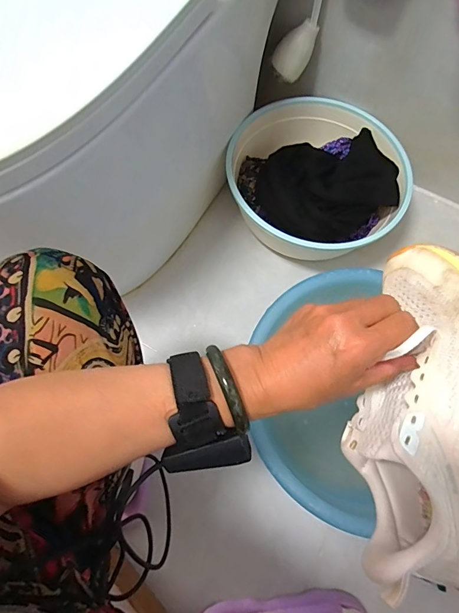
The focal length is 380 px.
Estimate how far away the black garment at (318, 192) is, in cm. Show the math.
Edge pixels: (255, 185), (398, 185)
Physical size ≈ 28.1 cm
Size in the image = 398 - 255 = 143 px
Distance from the camera = focal length * physical size / size in the image = 380 * 28.1 / 143 = 74.7 cm
